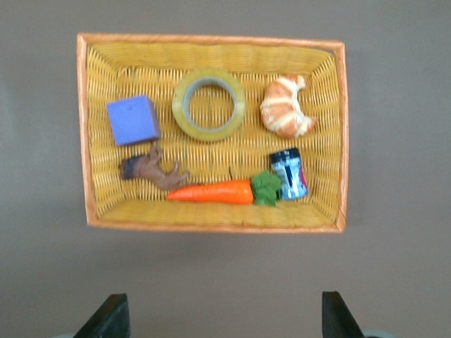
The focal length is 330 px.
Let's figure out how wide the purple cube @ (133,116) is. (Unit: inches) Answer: Approximately 2.7 in
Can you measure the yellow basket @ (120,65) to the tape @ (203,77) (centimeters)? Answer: Approximately 14.5 cm
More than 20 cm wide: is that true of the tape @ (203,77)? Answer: No
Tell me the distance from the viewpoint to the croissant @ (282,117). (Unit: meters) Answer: Approximately 0.503 m
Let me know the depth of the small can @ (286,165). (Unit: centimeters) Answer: Approximately 51.0 cm
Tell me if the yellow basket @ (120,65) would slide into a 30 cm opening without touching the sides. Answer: No
